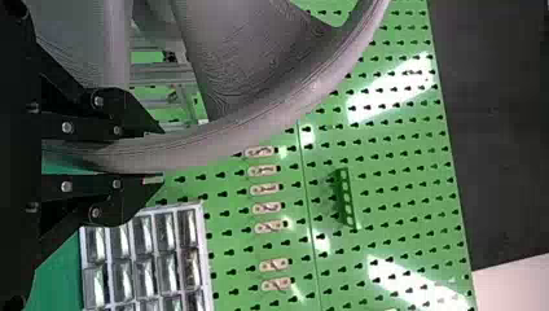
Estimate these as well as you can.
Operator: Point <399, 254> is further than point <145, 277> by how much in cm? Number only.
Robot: 29.9
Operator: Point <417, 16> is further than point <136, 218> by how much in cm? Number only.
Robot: 36.1
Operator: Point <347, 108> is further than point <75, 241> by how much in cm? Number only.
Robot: 30.6
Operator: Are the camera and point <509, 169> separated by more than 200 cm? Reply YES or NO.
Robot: NO.
